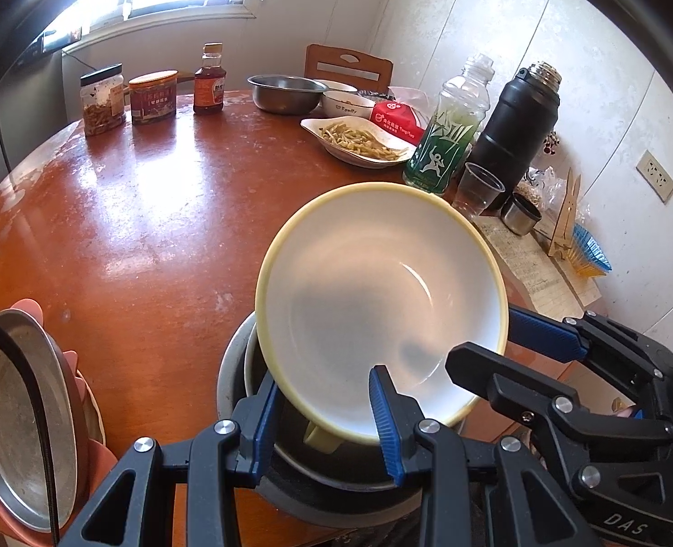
Who is nearer to the camera, the metal bowl at 282,92 or the plastic cup at 479,189?
The plastic cup
In terms of distance to the camera, which is greater: the yellow bowl at 378,302 or the black flask at 518,131?
The black flask
How far off is the green bottle at 450,131 from the plastic cup at 479,189? Round it. Write numbers in words.
Nine centimetres
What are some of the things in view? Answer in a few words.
Bowls, bottles, jars, a plastic cup, a table and a chair
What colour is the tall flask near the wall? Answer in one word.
Black
What's the depth to the round brown table at 151,221? Round it. Write numbers in words.
Twenty-four centimetres
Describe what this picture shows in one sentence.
Black gripper arms are at a round wooden table, with a white bowl in front of them and dishes, jars and bottles further back.
